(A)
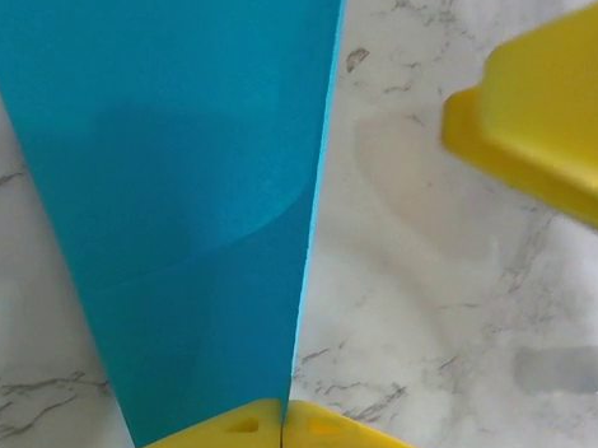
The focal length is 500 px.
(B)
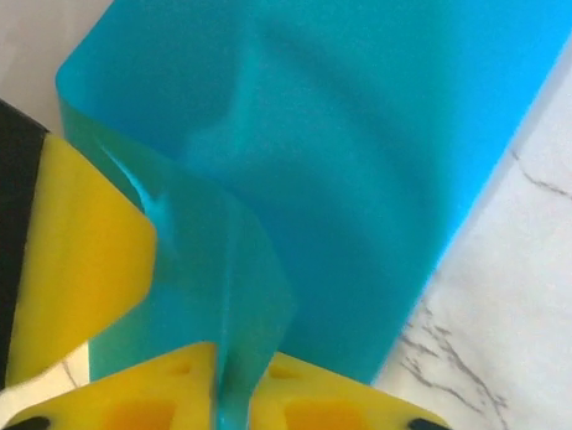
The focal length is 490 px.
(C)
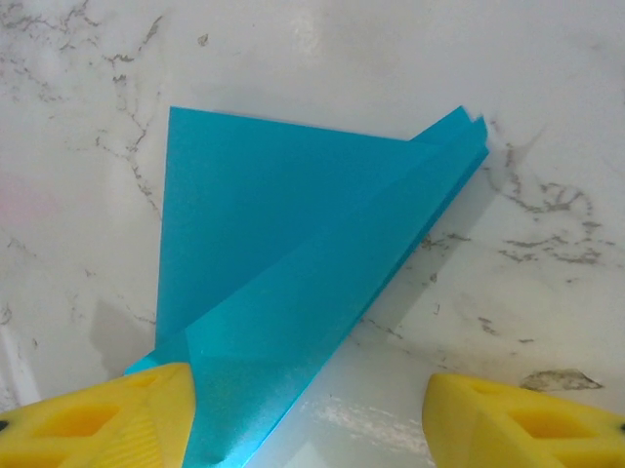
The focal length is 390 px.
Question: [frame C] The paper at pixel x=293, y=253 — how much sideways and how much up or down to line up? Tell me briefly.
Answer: Slide 0.006 m to the left and 0.026 m up.

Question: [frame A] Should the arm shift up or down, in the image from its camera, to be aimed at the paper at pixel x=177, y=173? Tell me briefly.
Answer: Looks like up.

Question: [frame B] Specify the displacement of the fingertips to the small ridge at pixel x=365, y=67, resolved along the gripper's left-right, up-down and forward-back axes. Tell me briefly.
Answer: Approximately 0.027 m to the right, 0.051 m up and 0.031 m forward.

